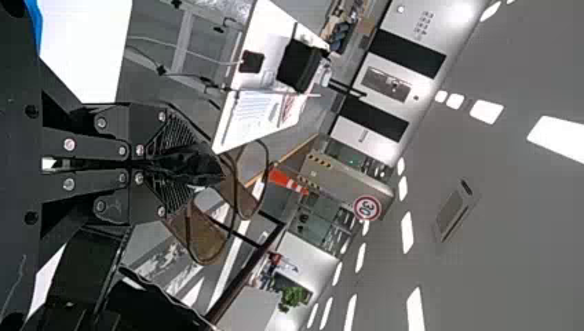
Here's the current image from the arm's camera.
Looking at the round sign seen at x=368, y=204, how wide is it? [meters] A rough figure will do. Looks like 0.45 meters.
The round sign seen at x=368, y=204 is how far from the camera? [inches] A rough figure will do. That's 207 inches.
